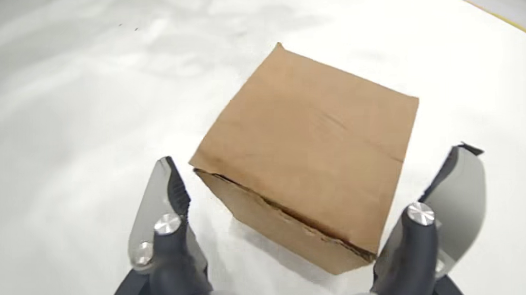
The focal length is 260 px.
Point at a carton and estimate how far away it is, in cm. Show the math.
Pixel: (314, 151)
Endpoints: (214, 122), (394, 194)
Size in the image = √((394 - 214)² + (194 - 122)²) = 194 px
Physical size ≈ 7.1 cm
Distance from the camera = focal length × physical size / size in the image = 260 × 7.1 / 194 = 9.5 cm
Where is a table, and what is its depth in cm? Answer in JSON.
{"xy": [79, 62], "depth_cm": 25.2}
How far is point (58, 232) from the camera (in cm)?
16.9
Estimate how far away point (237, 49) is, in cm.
26.4
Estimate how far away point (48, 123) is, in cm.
21.4
